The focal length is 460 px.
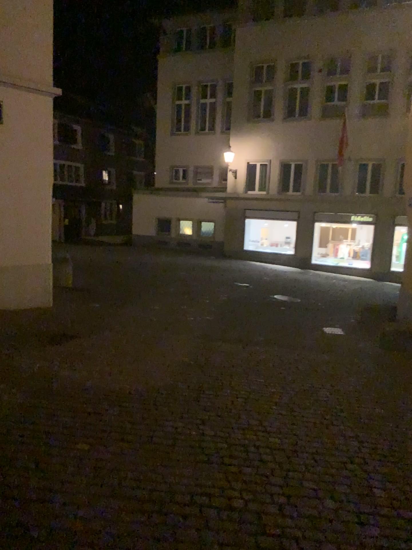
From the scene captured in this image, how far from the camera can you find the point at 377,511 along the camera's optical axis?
8.79 feet

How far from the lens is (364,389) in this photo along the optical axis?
4.88 m

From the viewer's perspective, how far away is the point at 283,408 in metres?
4.19

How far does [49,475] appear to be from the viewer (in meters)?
2.76

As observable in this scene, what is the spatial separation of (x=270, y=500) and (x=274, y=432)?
100cm

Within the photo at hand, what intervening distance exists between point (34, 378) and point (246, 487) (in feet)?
8.14

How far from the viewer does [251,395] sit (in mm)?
4477

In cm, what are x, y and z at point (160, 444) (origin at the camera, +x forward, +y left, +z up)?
(326, 32, -125)

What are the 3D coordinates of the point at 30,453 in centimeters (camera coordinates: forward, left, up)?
(300, 115, -121)

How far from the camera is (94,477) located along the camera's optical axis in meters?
2.77

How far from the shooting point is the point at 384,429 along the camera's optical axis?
12.7 feet

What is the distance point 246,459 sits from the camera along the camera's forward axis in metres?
3.15

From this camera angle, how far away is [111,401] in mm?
3980

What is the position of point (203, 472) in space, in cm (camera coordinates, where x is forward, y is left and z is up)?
(293, 1, -130)
